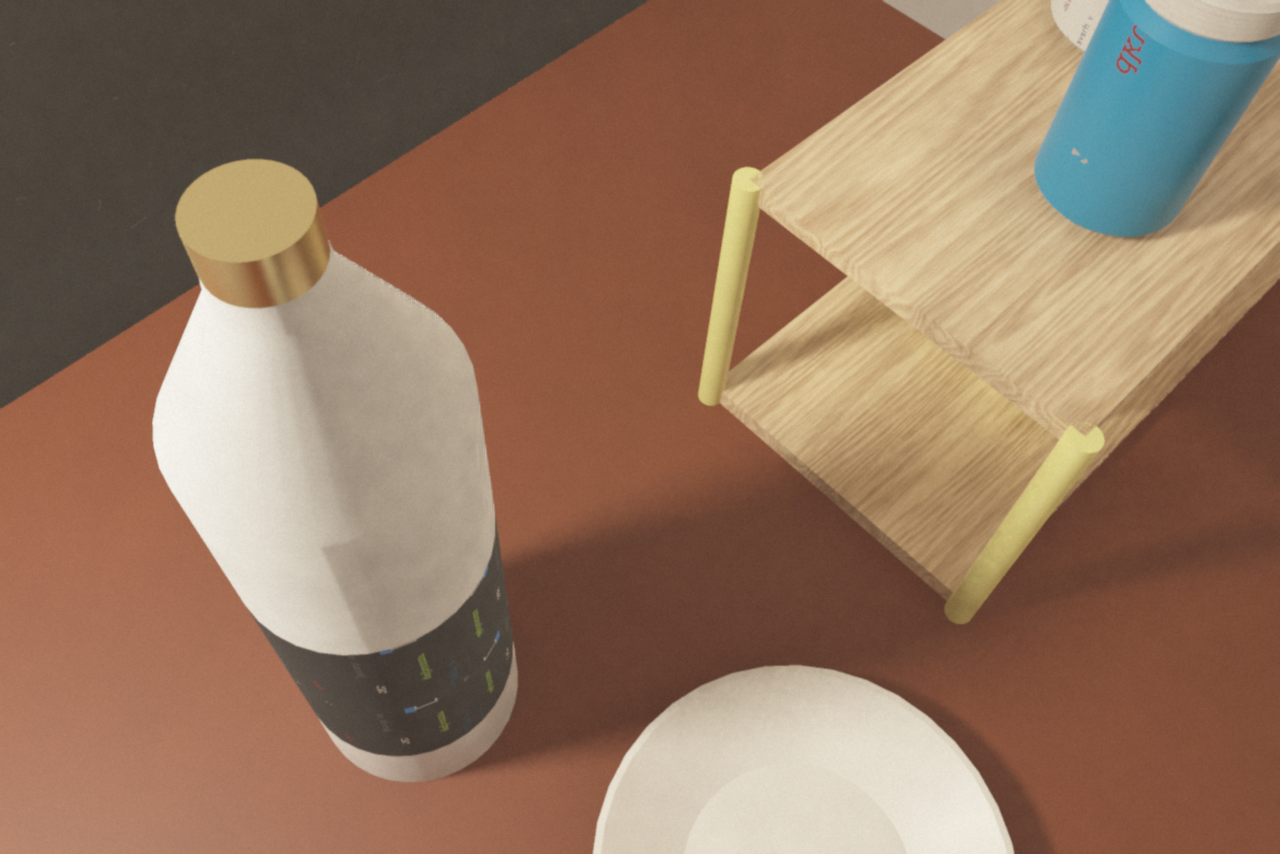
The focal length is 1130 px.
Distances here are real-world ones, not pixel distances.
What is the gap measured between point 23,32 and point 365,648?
375 mm

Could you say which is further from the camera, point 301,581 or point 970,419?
point 970,419

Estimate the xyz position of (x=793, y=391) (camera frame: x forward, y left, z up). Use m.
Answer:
(0.592, -0.080, 0.019)

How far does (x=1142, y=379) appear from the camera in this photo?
420 millimetres

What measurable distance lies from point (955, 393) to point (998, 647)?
0.448ft

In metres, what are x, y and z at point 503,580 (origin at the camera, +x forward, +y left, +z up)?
(0.422, 0.051, -0.057)

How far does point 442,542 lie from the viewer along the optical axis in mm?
325

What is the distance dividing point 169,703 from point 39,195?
0.932 ft

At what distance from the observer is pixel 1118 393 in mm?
416

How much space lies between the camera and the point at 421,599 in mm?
341

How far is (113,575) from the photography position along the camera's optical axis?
53.2 centimetres

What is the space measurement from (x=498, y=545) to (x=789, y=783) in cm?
18.7

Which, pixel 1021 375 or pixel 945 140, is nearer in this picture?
pixel 1021 375

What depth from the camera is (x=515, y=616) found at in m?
0.53

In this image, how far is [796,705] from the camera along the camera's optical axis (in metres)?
0.50

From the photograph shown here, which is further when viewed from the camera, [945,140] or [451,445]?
[945,140]

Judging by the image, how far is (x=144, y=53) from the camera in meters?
0.59
